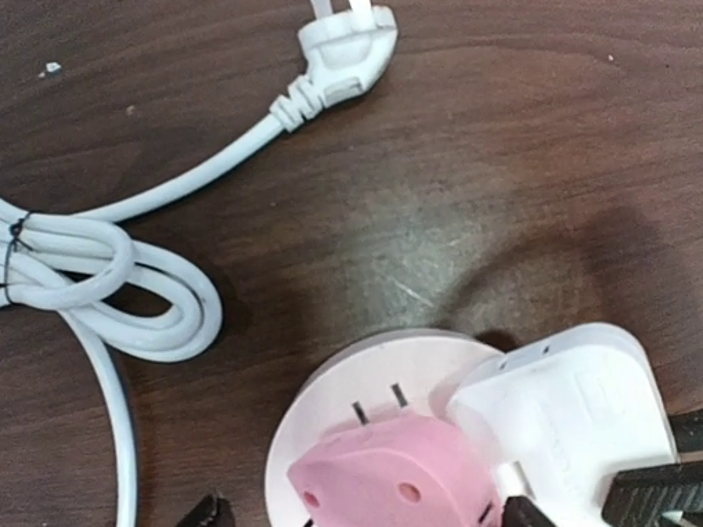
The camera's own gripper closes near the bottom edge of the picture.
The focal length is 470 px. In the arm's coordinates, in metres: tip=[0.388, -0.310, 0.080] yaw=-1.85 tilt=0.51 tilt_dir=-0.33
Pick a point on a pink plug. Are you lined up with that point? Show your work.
Pink plug: pixel (392, 502)
Spot straight below the gripper: (366, 507)
Offset right in the image: about 0.006 m
Offset up in the image: about 0.002 m
Image right, in the arm's axes = (cos(yaw), sin(yaw)) = (cos(-1.85), sin(-1.85)) = (-0.276, -0.961)
Image up, in the arm's axes = (-sin(yaw), cos(yaw)) = (0.961, -0.276)
Move = offset right * image right + offset up * image up = 0.006 * (-0.276, -0.961) + 0.002 * (0.961, -0.276) = (0.000, -0.006) m
Target = tip + move = (0.388, -0.310) + (0.000, -0.006) = (0.388, -0.316) m
Length of the move = sqrt(0.000^2 + (-0.006)^2) = 0.006 m
Lined up (within 0.02 m)? 0.006 < 0.02, so yes
